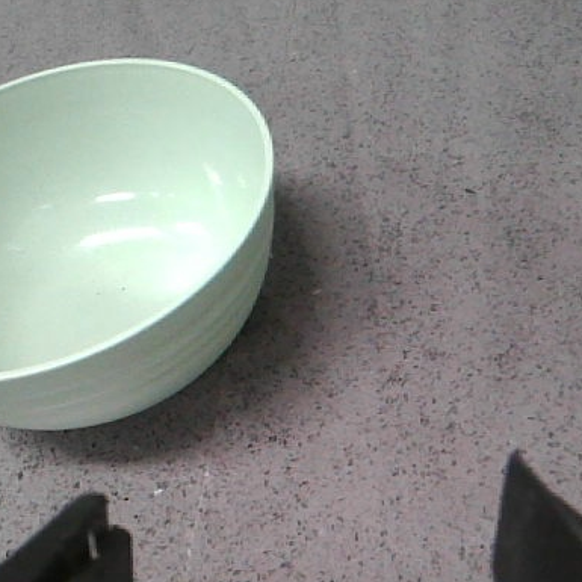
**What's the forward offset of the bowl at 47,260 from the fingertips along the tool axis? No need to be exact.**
12 inches.

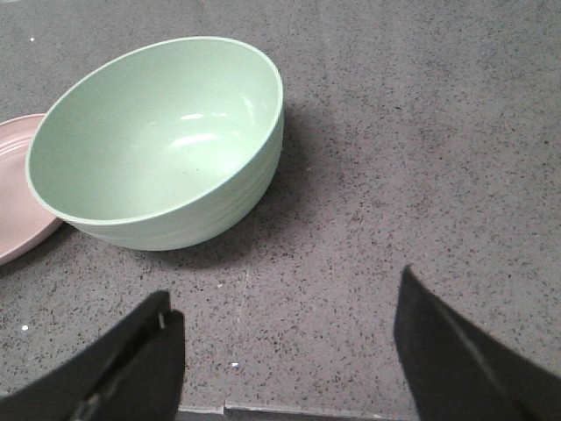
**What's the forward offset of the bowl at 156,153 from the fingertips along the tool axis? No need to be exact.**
12 inches.

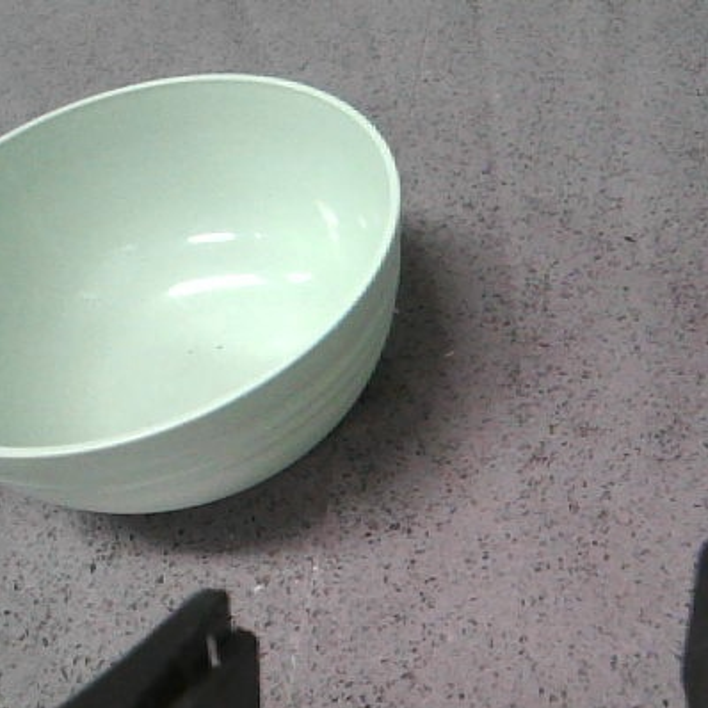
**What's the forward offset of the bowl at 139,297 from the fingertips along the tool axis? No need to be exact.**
12 inches.

